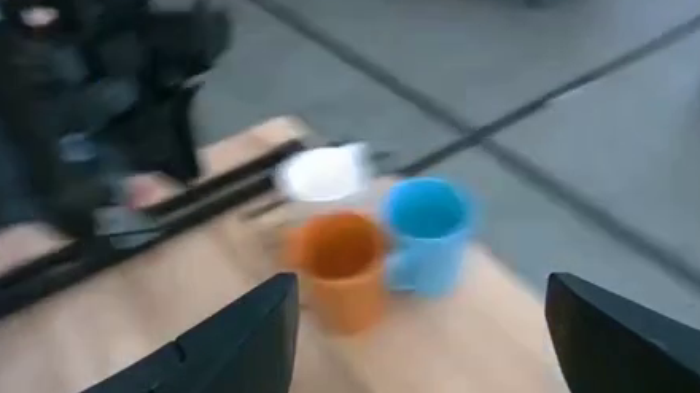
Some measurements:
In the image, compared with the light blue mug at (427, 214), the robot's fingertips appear lower.
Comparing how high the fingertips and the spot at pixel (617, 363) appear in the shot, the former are higher.
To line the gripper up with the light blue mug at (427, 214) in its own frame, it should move 3.0 centimeters to the right and 13.8 centimeters down.
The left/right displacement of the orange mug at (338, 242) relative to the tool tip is 5.8 centimeters to the left.
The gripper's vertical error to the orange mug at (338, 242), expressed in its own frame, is 15.4 centimeters down.
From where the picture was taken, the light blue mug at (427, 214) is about 53.0 centimeters away.
